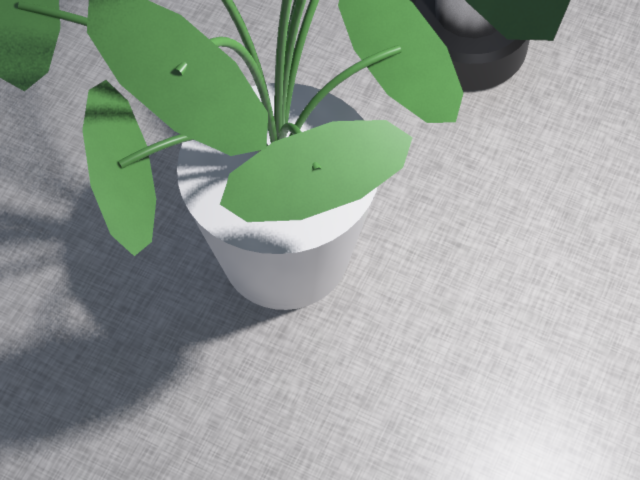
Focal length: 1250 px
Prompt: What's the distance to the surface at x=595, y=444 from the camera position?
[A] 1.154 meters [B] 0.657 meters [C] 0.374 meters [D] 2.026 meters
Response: [B] 0.657 meters

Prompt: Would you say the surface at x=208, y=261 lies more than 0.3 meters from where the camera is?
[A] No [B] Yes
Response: [B] Yes

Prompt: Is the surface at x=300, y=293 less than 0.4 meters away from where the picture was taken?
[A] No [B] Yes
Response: [A] No

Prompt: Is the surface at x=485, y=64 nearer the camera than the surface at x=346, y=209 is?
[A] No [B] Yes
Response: [A] No

